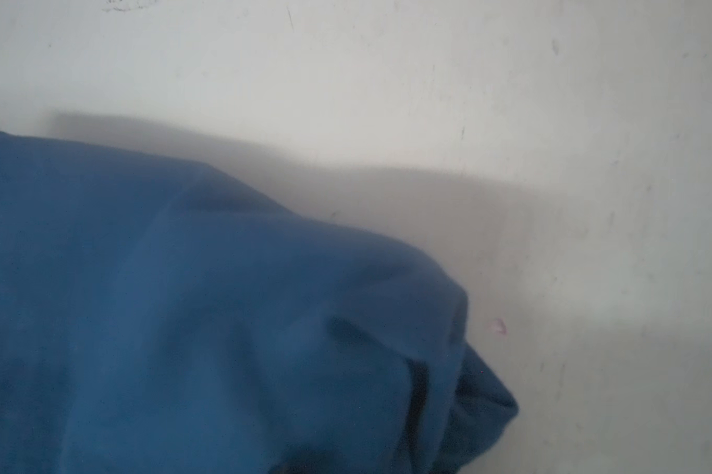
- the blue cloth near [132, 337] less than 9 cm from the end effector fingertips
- yes
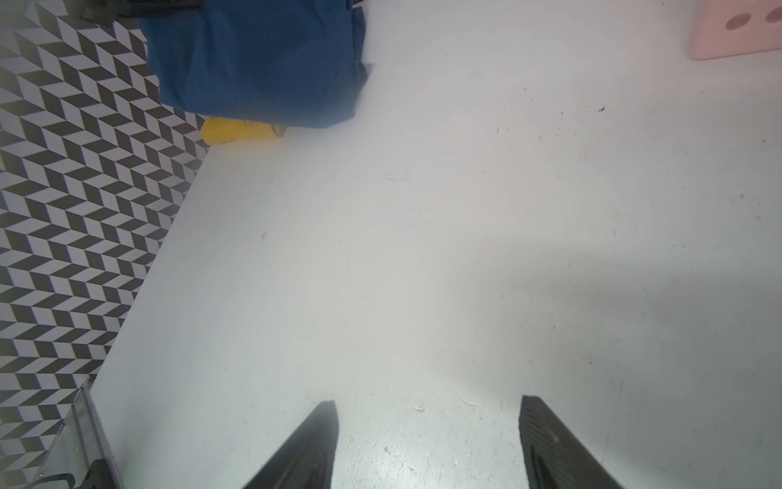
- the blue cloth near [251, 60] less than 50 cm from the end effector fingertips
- yes
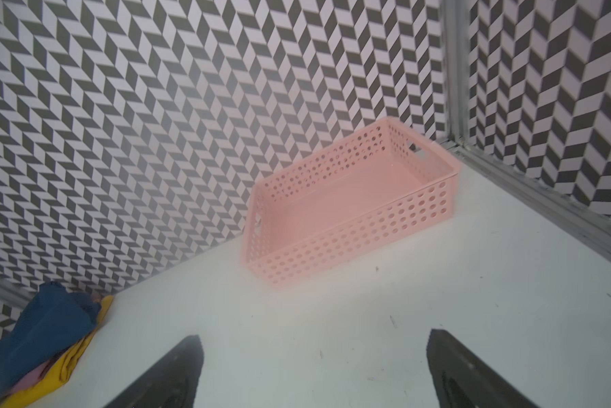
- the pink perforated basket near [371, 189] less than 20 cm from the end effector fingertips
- no
